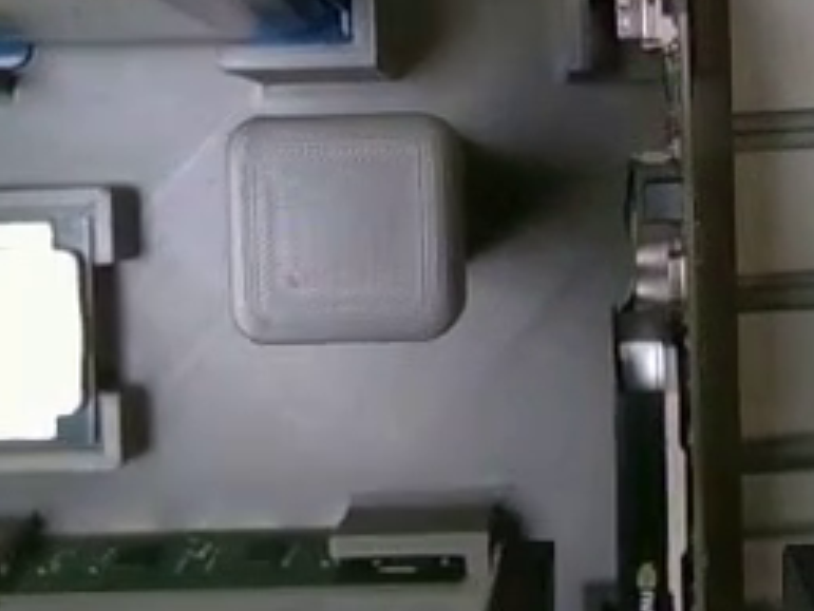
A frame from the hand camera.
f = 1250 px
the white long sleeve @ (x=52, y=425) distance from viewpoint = white long sleeve not found
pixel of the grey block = (x=343, y=229)
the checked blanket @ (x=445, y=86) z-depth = no checked blanket in view
